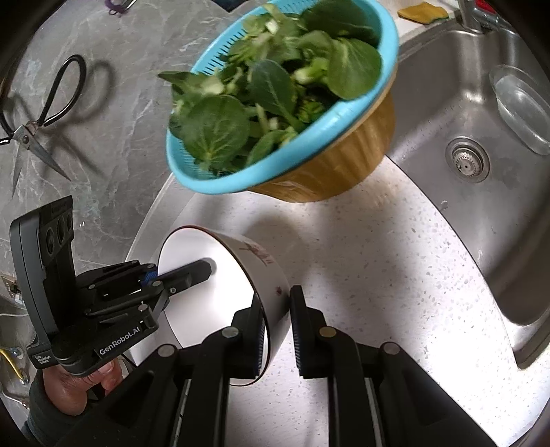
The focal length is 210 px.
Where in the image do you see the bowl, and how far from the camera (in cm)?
(220, 285), 18.5 cm

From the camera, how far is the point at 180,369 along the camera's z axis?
6.0 centimetres

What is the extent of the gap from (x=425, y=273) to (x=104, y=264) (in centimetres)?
66.0

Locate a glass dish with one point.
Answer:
[519,107]

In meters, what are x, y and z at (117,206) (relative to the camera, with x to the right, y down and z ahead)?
(-0.319, -0.064, 0.336)

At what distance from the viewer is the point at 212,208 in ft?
1.123

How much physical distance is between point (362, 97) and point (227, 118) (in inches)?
3.26

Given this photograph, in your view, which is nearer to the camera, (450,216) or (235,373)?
(235,373)

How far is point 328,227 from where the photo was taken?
8.32 inches

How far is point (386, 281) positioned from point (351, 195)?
0.091 m

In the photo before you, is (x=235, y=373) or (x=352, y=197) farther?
(x=352, y=197)

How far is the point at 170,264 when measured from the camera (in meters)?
0.160

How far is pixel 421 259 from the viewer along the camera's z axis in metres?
0.149

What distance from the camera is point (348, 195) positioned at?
204 millimetres

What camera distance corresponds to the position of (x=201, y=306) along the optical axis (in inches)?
6.73

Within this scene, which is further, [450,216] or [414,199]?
[450,216]

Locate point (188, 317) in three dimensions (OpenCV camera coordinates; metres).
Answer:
(-0.075, 0.068, 0.160)

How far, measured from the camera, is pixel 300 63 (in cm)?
8.7

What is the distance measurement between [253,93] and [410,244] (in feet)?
0.553

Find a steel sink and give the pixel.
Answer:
(474,144)
